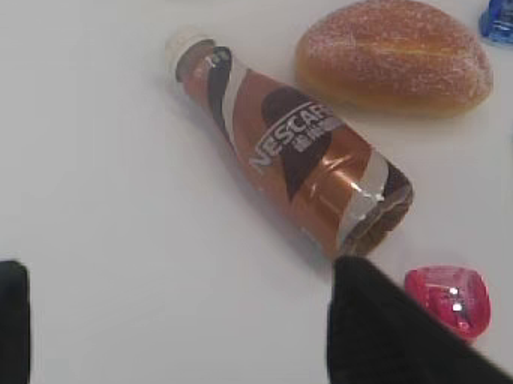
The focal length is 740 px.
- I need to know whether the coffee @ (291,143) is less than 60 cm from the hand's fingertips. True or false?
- True.
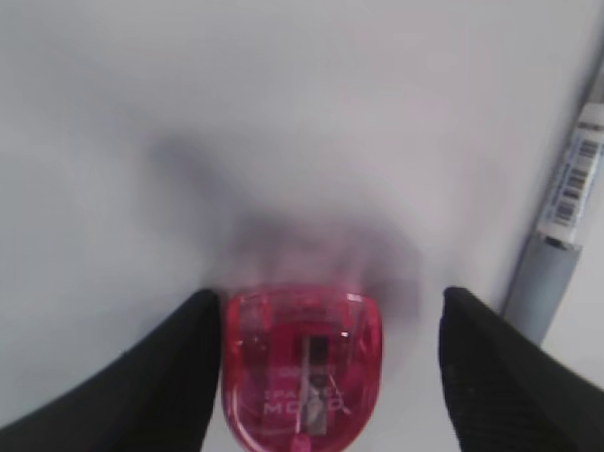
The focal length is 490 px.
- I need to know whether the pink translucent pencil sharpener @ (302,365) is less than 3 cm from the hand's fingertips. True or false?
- True.
